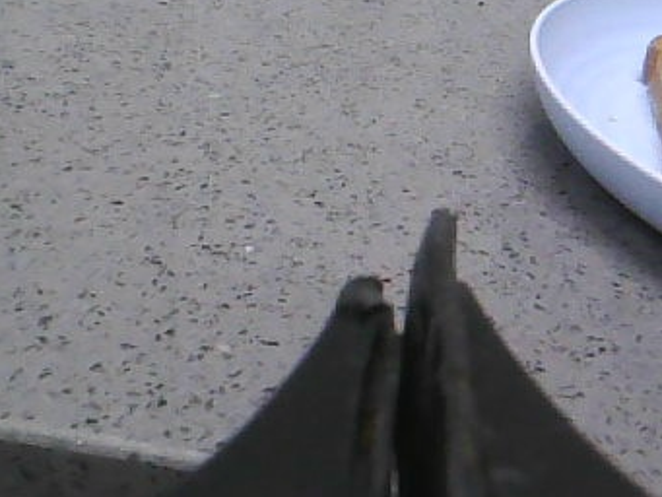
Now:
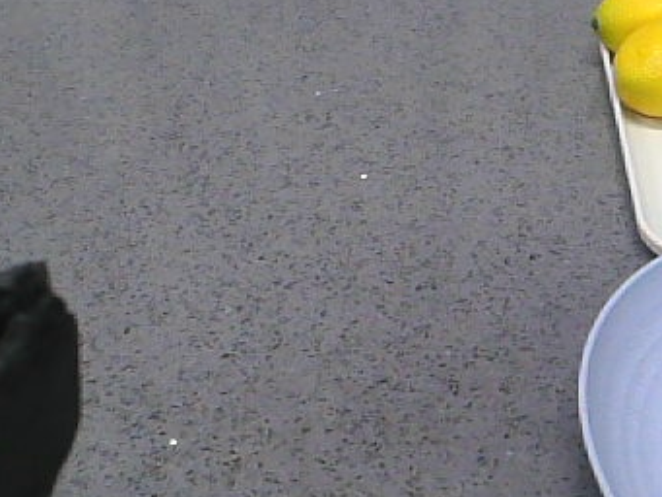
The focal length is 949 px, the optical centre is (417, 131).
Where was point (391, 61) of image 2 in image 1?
out of view
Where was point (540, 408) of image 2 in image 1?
[480, 87]
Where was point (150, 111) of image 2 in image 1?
out of view
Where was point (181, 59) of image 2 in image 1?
out of view
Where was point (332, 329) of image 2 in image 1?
[275, 9]
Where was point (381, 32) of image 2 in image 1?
out of view
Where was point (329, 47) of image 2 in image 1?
out of view
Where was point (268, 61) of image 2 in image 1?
out of view
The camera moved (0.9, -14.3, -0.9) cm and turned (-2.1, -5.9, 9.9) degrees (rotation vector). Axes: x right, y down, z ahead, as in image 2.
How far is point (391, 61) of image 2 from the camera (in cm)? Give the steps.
Match in image 1: out of view, so can't triangulate
Depth by eye ≈ 63.7 cm
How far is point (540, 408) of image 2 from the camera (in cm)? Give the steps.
Match in image 1: (480, 87)
Lens distortion: small
Without the rotation = (480, 87) rotated by (2.1, 5.9, -9.9) degrees = (567, 33)
Parallax in y = 33 - 408 = -375 px
Pixels from centre = 33 - 131 = -98 px
Depth = (focal length × move down - pixels from centre × move ahead) / parallax = (949 × (-14.3) - (-98) × (-0.9)) / (-375) = (-13570.7 - 88.2) / (-375) = -13658.9 / (-375) = 36.4 cm
